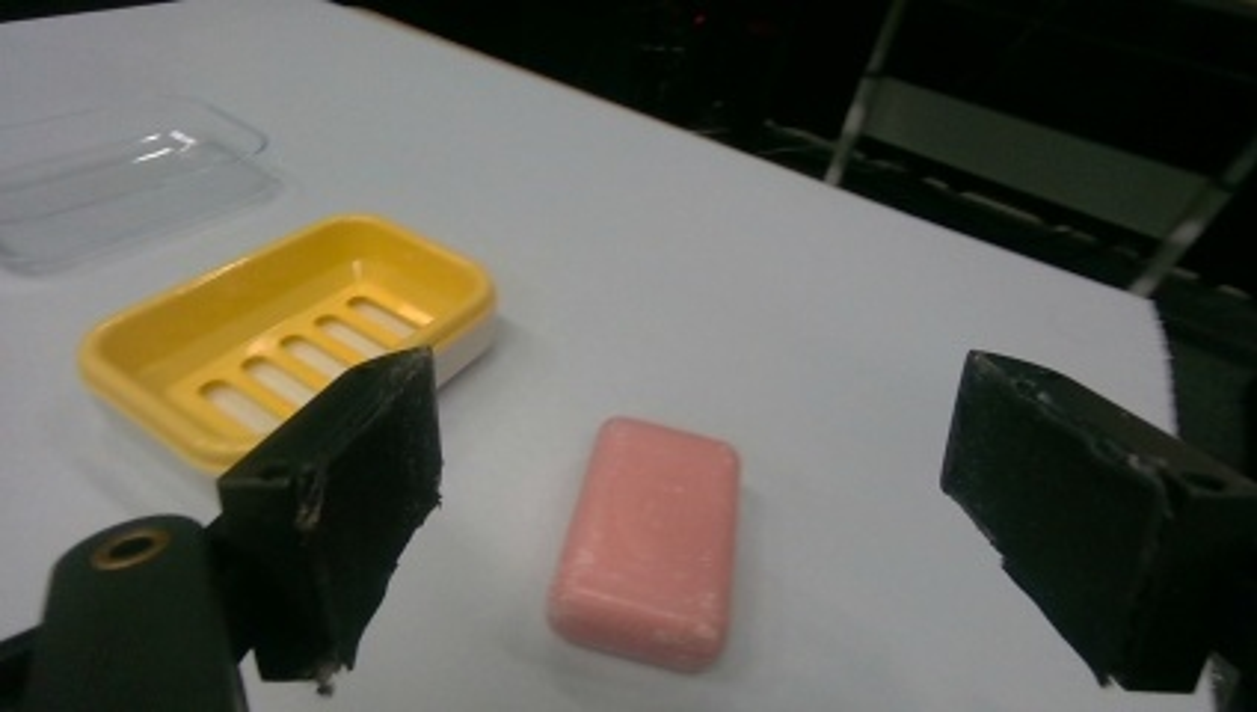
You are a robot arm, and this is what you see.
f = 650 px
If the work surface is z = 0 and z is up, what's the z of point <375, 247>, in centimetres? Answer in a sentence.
Its height is 2.7cm.
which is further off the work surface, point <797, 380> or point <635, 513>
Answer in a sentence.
It's point <635, 513>.
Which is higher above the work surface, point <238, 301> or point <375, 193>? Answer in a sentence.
It's point <238, 301>.
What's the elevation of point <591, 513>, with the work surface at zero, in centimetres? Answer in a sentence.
Its height is 2.8cm.
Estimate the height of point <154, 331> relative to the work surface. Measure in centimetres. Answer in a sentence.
Its height is 2.9cm.
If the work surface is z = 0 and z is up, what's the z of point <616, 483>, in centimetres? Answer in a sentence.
Its height is 2.9cm.
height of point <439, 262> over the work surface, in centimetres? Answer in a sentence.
It's 3.3cm up.
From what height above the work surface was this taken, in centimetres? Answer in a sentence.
It's 19.7cm up.
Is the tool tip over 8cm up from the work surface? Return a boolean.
true
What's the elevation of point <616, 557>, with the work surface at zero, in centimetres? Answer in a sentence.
Its height is 2.9cm.
